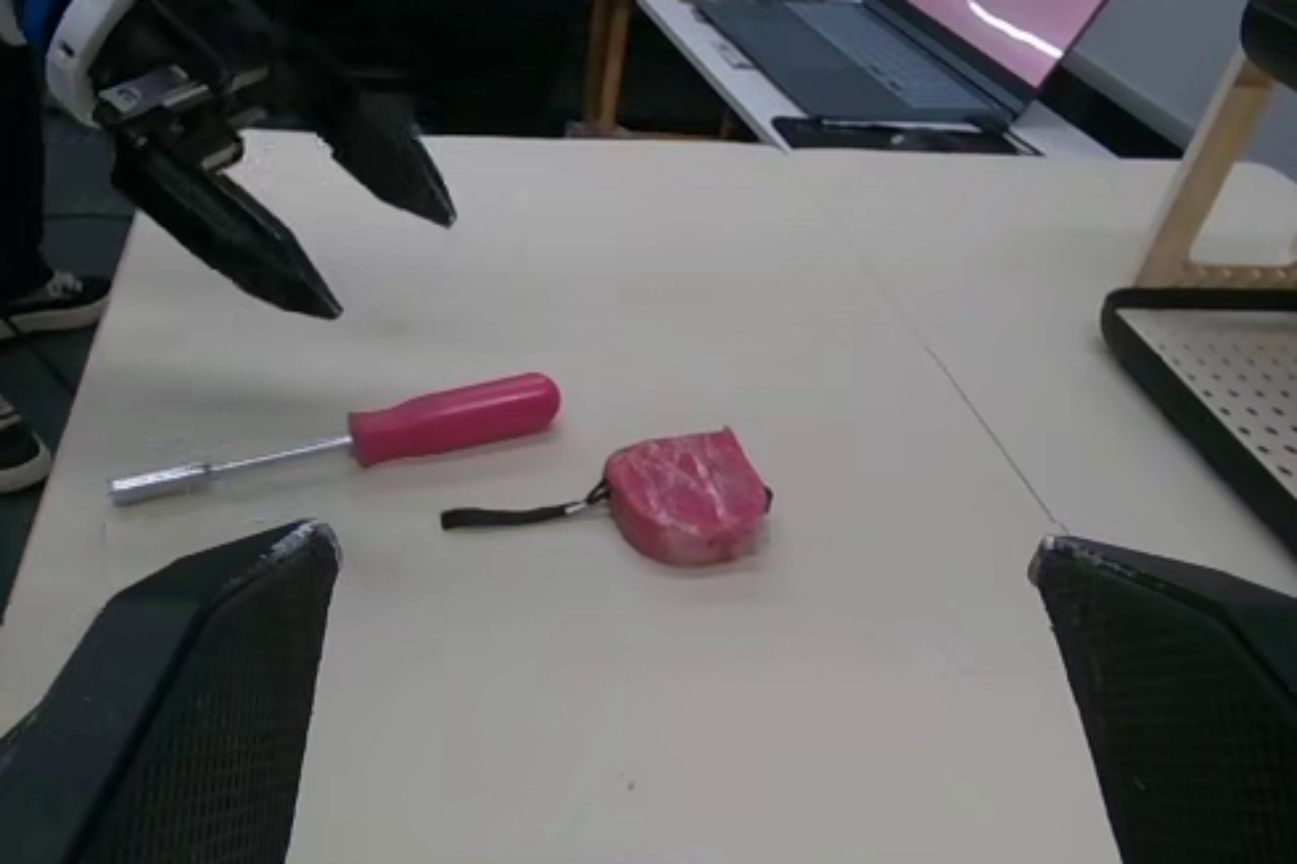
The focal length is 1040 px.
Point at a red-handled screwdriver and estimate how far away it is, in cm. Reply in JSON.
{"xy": [511, 408], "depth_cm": 41.3}
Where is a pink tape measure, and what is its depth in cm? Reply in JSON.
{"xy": [685, 500], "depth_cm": 38.2}
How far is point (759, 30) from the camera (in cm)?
115.9
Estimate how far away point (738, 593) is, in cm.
37.4
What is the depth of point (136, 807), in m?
0.062
